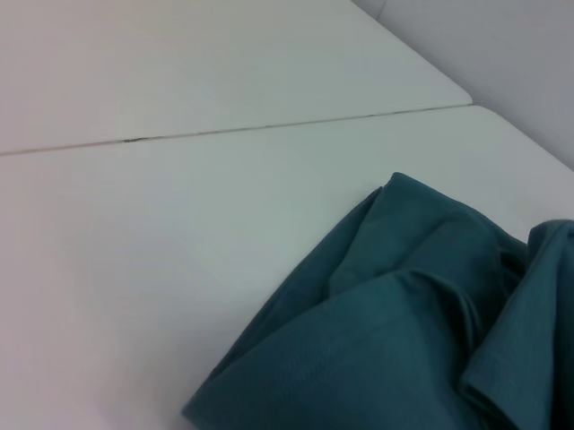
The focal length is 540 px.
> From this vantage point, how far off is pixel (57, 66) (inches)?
14.6 in
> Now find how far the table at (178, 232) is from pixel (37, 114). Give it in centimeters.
11.6 cm
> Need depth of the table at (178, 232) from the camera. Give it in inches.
11.7 in
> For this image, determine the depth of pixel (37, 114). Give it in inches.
12.8 in
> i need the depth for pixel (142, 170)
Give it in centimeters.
32.3 cm
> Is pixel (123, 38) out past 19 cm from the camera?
yes
